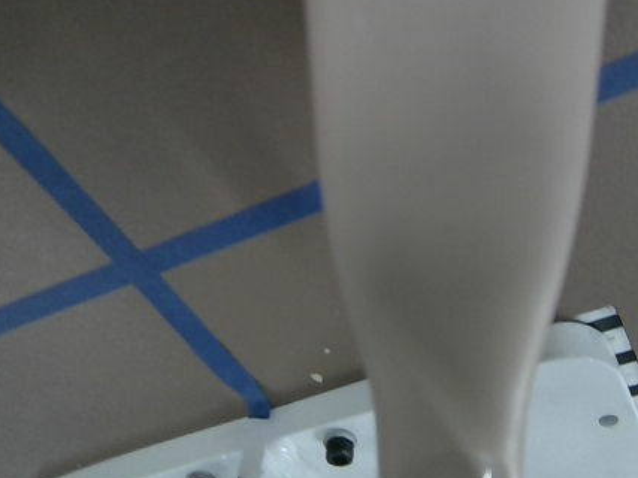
1. How far is point <159, 160> from where the picture was taken? Reply in plain English.
In this image, the depth of point <159, 160> is roughly 19.4 centimetres.
2. For this image, determine the depth of point <423, 265>. Reply in plain English.
Point <423, 265> lies at roughly 15.9 centimetres from the camera.
3. Please determine how far apart point <423, 265> and point <514, 105> are. Reply in plain English.
Point <423, 265> and point <514, 105> are 4.2 centimetres apart.
4. How far does point <223, 85> lie from the point of view of this shot? Reply in plain English.
Point <223, 85> lies at roughly 17.7 centimetres from the camera.
